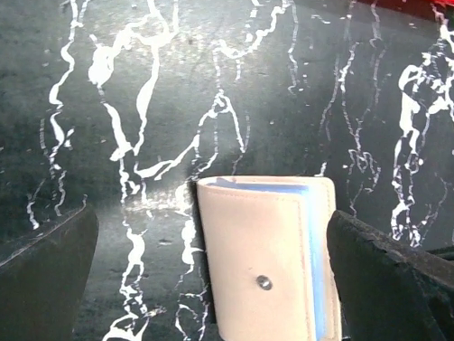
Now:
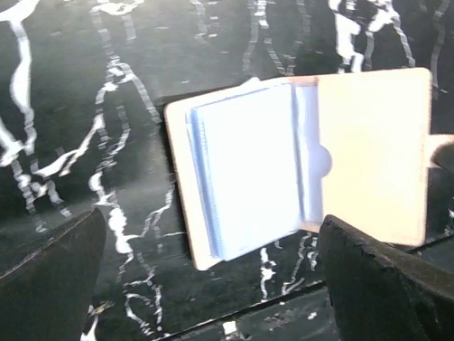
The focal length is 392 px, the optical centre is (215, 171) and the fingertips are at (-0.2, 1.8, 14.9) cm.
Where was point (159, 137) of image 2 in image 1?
[240, 165]
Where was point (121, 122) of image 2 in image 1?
[214, 145]
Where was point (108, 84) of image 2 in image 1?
[211, 111]
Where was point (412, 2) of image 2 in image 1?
out of view
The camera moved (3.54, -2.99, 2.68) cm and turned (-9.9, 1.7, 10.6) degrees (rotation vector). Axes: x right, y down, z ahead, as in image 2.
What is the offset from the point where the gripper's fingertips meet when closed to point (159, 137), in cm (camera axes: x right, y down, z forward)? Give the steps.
In image 1: (240, 165)
Lens distortion: small
Corrected for the turn = (240, 165) rotated by (9.9, -1.7, -10.6) degrees = (221, 93)
Parallax in x = 221 - 159 = 62 px
Pixels from centre = 221 - 215 = 6 px
Depth = (focal length * move right - pixels from centre * move ahead) / parallax = (392 * 3.54 - 6 * 2.68) / 62 = (1387.68 - 16.08) / 62 = 1371.6 / 62 = 22.1 cm
Right of the camera = (x - centre x) * depth / focal length = (159 - 215) * 22.1 / 392 = -3.2 cm
Down from the camera = (y - centre y) * depth / focal length = (137 - 171) * 22.1 / 392 = -1.9 cm
From the fingertips = (right, down, depth) - fingertips = (-3.2, -1.9, 22.1) - (-0.2, 1.8, 14.9) = (-3.0, -3.7, 7.2) cm
Would the fingertips close on that exact spot? no
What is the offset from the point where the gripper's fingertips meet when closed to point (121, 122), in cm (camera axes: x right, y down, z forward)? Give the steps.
In image 1: (214, 145)
Lens distortion: small
Corrected for the turn = (214, 145) rotated by (9.9, -1.7, -10.6) degrees = (191, 78)
Parallax in x = 191 - 121 = 70 px
Pixels from centre = 191 - 215 = -24 px
Depth = (focal length * move right - pixels from centre * move ahead) / parallax = (392 * 3.54 - (-24) * 2.68) / 70 = (1387.68 - (-64.32)) / 70 = 1452 / 70 = 20.7 cm
Right of the camera = (x - centre x) * depth / focal length = (121 - 215) * 20.7 / 392 = -5.0 cm
Down from the camera = (y - centre y) * depth / focal length = (122 - 171) * 20.7 / 392 = -2.6 cm
From the fingertips = (right, down, depth) - fingertips = (-5.0, -2.6, 20.7) - (-0.2, 1.8, 14.9) = (-4.8, -4.4, 5.8) cm
Would the fingertips close on that exact spot? no
